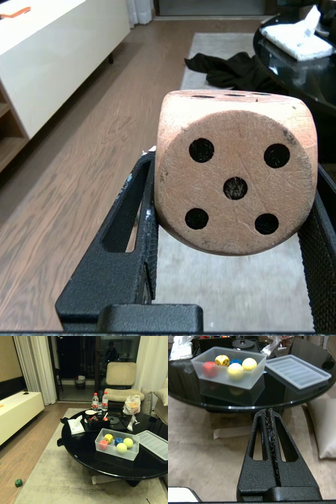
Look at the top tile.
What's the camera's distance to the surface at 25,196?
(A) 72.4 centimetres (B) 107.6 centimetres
B

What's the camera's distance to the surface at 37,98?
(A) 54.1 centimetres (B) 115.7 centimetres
B

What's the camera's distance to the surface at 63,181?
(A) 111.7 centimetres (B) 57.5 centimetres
A

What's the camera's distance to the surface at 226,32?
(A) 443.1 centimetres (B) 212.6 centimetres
B

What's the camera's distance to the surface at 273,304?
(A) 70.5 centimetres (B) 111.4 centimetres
A

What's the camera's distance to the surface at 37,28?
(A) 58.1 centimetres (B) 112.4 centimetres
B

